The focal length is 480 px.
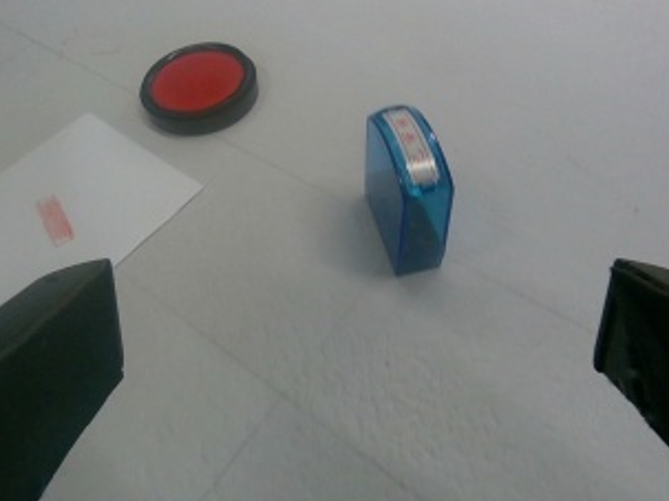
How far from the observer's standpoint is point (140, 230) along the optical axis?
0.235 meters

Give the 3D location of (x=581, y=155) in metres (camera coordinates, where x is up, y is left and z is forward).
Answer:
(0.048, -0.125, 0.247)

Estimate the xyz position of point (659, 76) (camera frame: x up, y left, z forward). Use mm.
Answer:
(98, -182, 276)

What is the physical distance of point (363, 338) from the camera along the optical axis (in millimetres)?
200

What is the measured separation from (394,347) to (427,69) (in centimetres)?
17.8

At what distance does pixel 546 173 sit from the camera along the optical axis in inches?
9.52

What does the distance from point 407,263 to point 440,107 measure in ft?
0.364

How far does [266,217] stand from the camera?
0.773 feet

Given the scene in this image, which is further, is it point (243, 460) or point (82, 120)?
point (82, 120)

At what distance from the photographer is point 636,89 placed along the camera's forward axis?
0.890ft

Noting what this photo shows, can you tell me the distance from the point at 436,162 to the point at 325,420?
10.5 cm

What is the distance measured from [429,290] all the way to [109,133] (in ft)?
0.669

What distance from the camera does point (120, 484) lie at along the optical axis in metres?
0.173

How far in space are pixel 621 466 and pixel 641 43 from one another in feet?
0.816

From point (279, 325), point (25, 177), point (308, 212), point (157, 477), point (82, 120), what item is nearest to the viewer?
point (157, 477)

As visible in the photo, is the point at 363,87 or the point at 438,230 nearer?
the point at 438,230

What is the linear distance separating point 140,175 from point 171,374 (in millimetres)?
116

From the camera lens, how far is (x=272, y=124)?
271 mm

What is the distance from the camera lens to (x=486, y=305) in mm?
205

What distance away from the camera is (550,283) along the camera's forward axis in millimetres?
209

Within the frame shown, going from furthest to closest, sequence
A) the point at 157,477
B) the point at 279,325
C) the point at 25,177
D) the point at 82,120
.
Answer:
the point at 82,120
the point at 25,177
the point at 279,325
the point at 157,477

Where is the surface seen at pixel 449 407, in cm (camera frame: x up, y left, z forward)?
(-5.9, -4.3, 18.3)

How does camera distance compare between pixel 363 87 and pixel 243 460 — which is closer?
pixel 243 460
